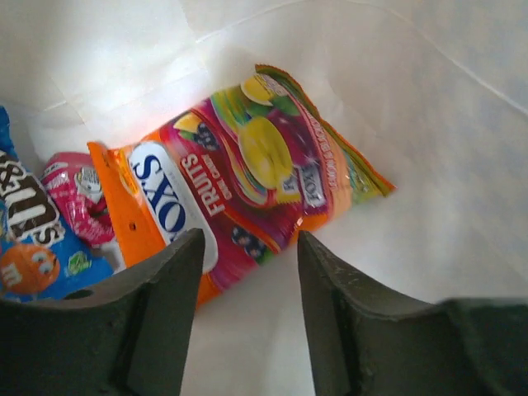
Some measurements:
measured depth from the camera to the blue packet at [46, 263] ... 189 mm
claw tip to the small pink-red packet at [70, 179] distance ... 140 mm
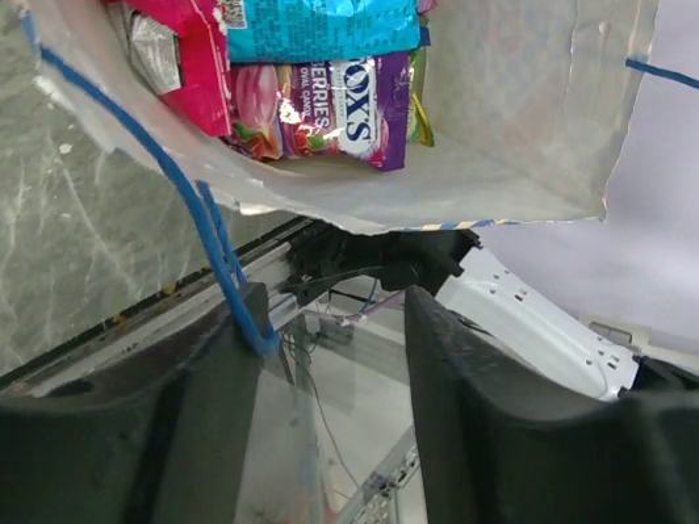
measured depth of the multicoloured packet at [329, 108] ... 379 mm
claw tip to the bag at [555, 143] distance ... 249 mm
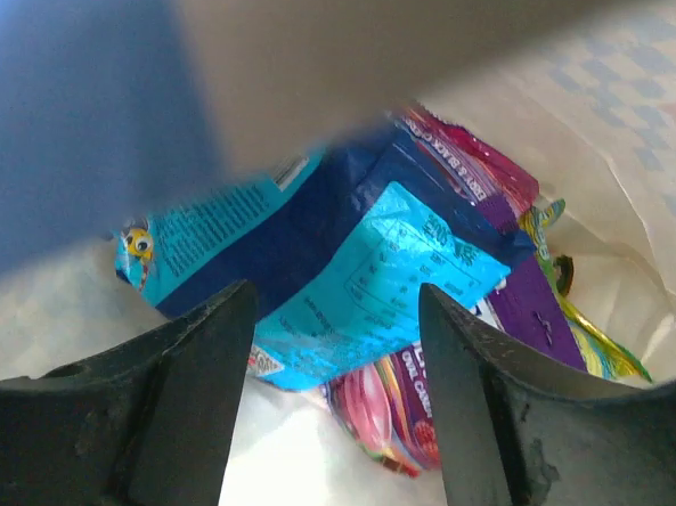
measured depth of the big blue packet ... 193 mm
